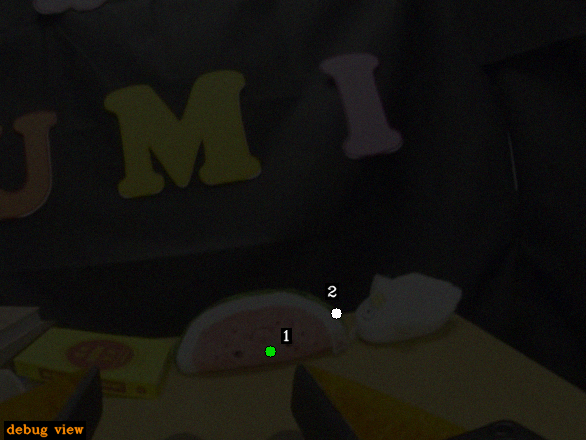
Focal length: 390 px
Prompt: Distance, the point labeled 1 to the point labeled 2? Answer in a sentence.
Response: I'd say 5.6in.

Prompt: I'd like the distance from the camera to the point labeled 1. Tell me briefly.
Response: Looks like 25.2in.

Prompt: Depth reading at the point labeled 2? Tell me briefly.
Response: 27.3in or so.

